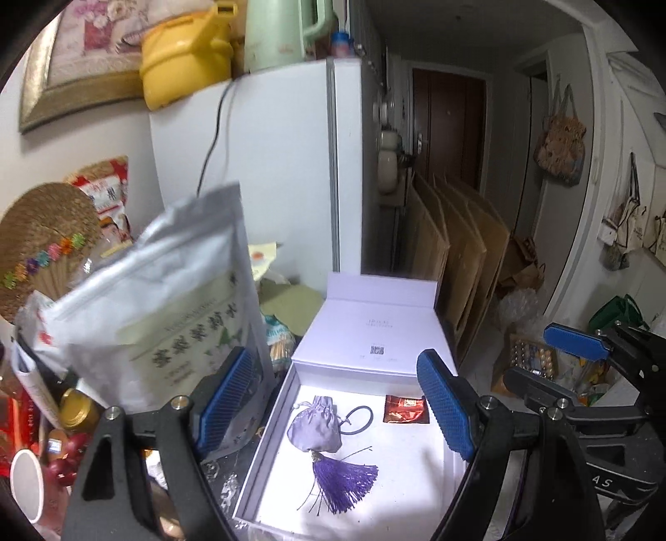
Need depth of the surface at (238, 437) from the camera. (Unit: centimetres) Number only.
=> 25.9
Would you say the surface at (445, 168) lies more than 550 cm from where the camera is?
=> no
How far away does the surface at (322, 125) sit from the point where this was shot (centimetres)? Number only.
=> 36.5
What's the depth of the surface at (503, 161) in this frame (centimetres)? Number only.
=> 210.9
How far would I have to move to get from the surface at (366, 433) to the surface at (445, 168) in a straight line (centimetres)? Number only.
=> 330.1
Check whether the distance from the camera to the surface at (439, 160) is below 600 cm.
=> yes
